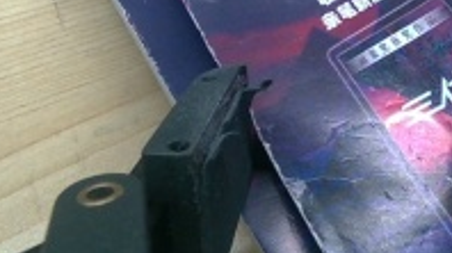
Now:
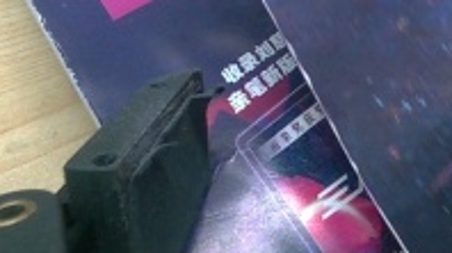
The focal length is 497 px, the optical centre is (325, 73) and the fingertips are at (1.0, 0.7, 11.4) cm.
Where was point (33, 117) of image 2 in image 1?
[117, 104]
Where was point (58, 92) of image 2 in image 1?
[139, 81]
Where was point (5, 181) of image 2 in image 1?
[95, 161]
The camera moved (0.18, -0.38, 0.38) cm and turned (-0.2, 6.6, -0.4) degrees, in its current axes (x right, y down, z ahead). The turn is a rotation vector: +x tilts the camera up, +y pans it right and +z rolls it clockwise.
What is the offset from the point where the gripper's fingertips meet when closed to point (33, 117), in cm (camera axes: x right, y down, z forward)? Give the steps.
In image 1: (117, 104)
Lens distortion: small
Corrected for the turn = (117, 104) rotated by (0.2, -6.6, 0.4) degrees = (46, 102)
Shift in y = 102 - 117 = -15 px
Pixels from centre = 102 - 73 = 29 px
Depth = (focal length * move down - pixels from centre * move ahead) / shift = (497 * (-0.38) - 29 * 0.38) / (-15) = (-188.86 - 11.02) / (-15) = -199.88 / (-15) = 13.3 cm
Right of the camera = (x - centre x) * depth / focal length = (33 - 325) * 13.3 / 497 = -7.8 cm
Down from the camera = (y - centre y) * depth / focal length = (117 - 73) * 13.3 / 497 = 1.2 cm
From the fingertips = (right, down, depth) - fingertips = (-7.8, 1.2, 13.3) - (1.0, 0.7, 11.4) = (-8.8, 0.5, 1.9) cm
Is that point where the fingertips would close? no
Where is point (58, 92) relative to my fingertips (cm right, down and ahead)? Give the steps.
In image 1: (139, 81)
Lens distortion: small
Corrected for the turn = (139, 81) rotated by (0.2, -6.6, 0.4) degrees = (70, 78)
Shift in y = 78 - 92 = -14 px
Pixels from centre = 78 - 73 = 5 px
Depth = (focal length * move down - pixels from centre * move ahead) / shift = (497 * (-0.38) - 5 * 0.38) / (-14) = (-188.86 - 1.9) / (-14) = -190.76 / (-14) = 13.6 cm
Right of the camera = (x - centre x) * depth / focal length = (58 - 325) * 13.6 / 497 = -7.3 cm
Down from the camera = (y - centre y) * depth / focal length = (92 - 73) * 13.6 / 497 = 0.5 cm
From the fingertips = (right, down, depth) - fingertips = (-7.3, 0.5, 13.6) - (1.0, 0.7, 11.4) = (-8.3, -0.2, 2.2) cm
Is that point where the fingertips would close? no
